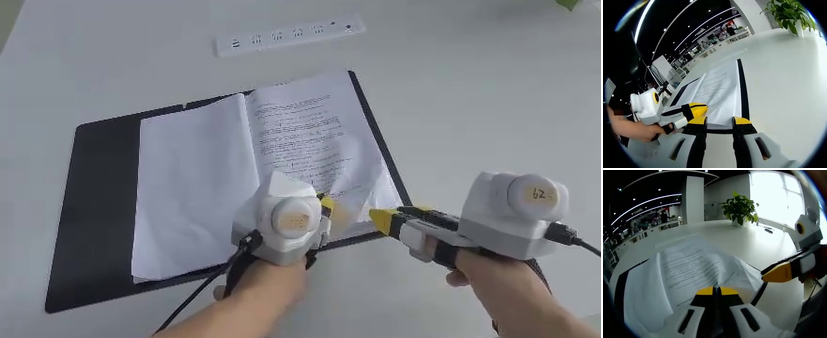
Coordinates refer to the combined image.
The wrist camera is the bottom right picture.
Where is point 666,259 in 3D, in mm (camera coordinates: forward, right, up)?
(187, -149, -18)

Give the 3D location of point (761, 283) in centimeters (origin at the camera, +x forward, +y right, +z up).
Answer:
(11.3, 8.8, -5.7)

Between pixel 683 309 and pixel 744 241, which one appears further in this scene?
pixel 744 241

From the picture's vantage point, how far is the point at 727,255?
0.21m

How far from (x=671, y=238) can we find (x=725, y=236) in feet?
1.12

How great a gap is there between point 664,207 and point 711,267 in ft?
22.90

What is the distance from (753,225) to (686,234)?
0.91m

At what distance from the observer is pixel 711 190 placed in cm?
259.7

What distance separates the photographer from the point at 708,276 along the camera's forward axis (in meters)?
0.14

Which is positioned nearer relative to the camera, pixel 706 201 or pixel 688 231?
pixel 688 231

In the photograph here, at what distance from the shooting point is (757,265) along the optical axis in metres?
0.19

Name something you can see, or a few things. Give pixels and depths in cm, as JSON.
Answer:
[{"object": "raised paper", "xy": [698, 265], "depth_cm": 17.5}]

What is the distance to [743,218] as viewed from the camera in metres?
0.61

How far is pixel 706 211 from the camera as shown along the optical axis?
3.17 metres

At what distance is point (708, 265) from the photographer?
17.6 centimetres

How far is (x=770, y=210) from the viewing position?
1377 mm

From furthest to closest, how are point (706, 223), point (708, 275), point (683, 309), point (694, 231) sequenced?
point (706, 223) > point (694, 231) > point (708, 275) > point (683, 309)

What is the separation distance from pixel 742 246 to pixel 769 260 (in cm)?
12.5
